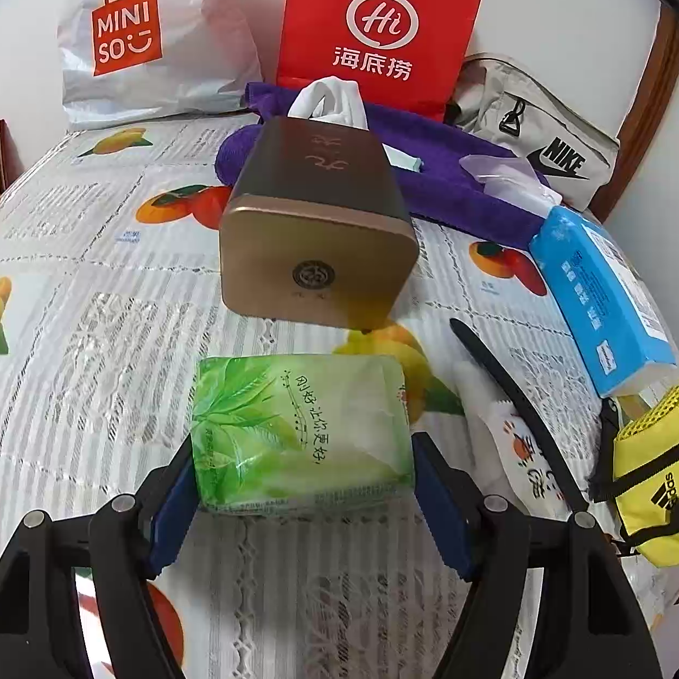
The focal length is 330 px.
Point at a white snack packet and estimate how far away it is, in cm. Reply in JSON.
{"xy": [521, 451], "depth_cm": 11.9}
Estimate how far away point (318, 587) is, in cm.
10.1
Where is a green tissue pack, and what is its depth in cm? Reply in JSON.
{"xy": [298, 435], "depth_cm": 9.8}
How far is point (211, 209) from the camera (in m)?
0.204
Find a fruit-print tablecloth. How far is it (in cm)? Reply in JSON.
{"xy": [59, 310], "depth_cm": 14.3}
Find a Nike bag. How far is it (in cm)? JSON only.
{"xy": [548, 147], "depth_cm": 32.4}
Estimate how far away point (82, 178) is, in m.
0.215
